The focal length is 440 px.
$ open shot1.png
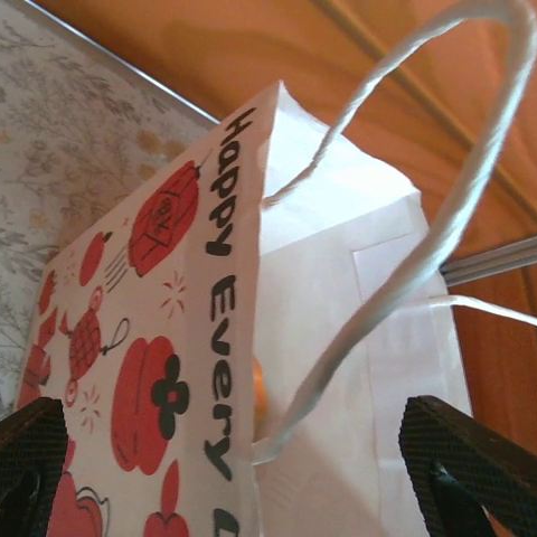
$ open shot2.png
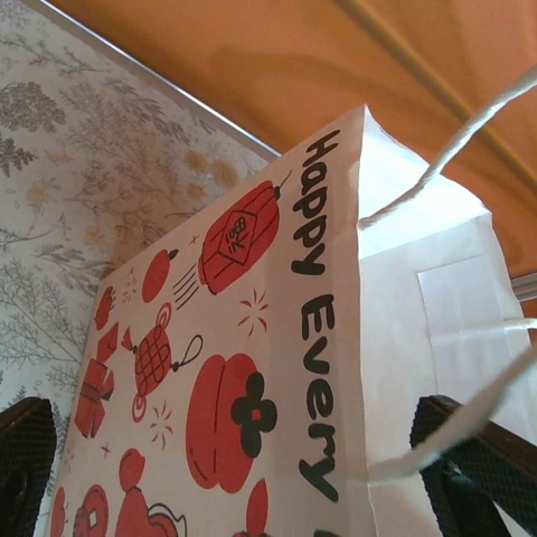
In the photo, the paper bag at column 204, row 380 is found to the left of the gripper.
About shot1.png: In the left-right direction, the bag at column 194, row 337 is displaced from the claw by 1.4 centimetres to the left.
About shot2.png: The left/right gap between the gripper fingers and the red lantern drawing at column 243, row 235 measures 0.5 centimetres to the right.
